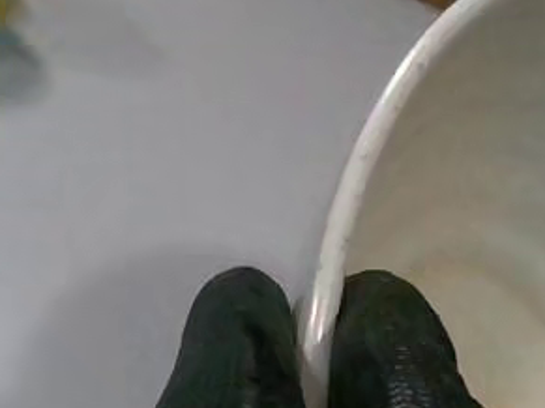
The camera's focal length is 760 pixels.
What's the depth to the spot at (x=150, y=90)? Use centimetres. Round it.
About 40 centimetres from the camera.
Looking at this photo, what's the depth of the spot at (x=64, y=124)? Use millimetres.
Estimated at 345 millimetres.
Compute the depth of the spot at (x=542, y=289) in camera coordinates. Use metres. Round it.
About 0.16 metres from the camera.
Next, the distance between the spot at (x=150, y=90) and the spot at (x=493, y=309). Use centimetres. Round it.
It's about 28 centimetres.
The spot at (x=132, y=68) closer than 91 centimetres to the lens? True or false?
true
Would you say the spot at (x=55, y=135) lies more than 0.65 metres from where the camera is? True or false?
false
